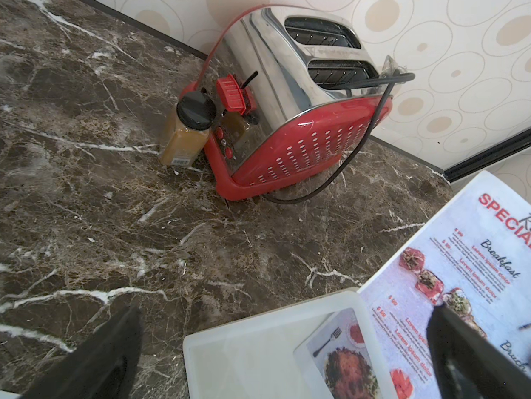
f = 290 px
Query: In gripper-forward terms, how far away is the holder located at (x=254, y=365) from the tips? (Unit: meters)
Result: 0.080 meters
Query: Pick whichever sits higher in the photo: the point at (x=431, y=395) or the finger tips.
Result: the finger tips
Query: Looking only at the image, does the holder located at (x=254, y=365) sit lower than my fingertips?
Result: yes
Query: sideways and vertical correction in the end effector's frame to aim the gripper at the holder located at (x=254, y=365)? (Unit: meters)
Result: 0.025 meters left, 0.167 meters down
